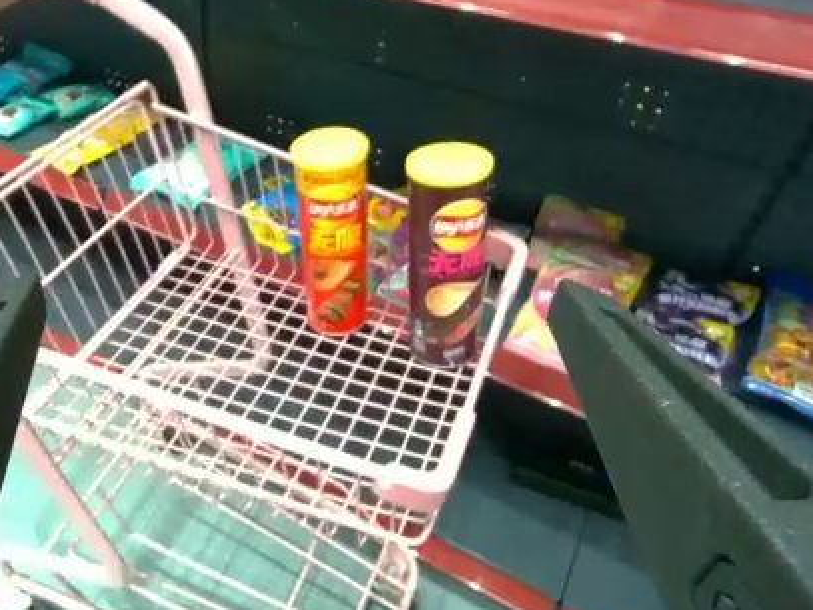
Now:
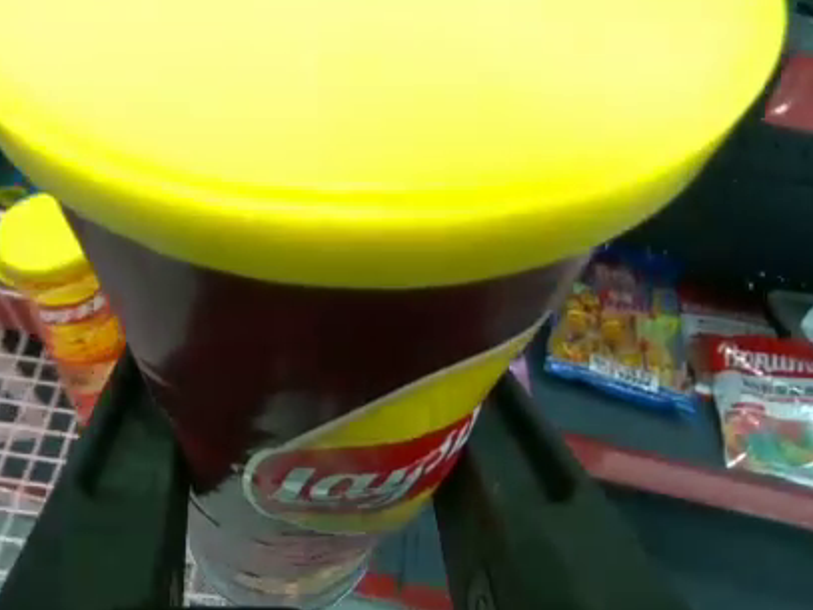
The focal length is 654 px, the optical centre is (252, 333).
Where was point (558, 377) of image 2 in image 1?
[756, 395]
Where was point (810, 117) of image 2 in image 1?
out of view
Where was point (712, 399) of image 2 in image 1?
out of view
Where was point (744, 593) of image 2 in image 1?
out of view
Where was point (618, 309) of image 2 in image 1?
out of view
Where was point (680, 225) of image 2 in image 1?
out of view
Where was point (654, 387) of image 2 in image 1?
out of view
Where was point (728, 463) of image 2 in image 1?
out of view
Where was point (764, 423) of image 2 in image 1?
out of view
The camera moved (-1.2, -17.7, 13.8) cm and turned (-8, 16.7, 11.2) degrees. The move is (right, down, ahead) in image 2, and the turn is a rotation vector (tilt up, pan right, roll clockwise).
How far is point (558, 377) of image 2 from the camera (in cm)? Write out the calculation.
In image 1: (756, 395)
Lens distortion: small
With the camera's turn undone = (756, 395) rotated by (8, -16.7, -11.2) degrees = (498, 233)
Shift in y = 233 − 377 = -144 px
Pixels from centre = 233 − 333 = -100 px
Depth = (focal length × move down − pixels from centre × move ahead) / shift = (654 × (-17.7) − (-100) × 13.8) / (-144) = (-11575.8 − (-1380)) / (-144) = -10195.8 / (-144) = 70.8 cm
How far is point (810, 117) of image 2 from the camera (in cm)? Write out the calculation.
In image 1: out of view, so can't triangulate
Estimated depth ≈ 37.7 cm
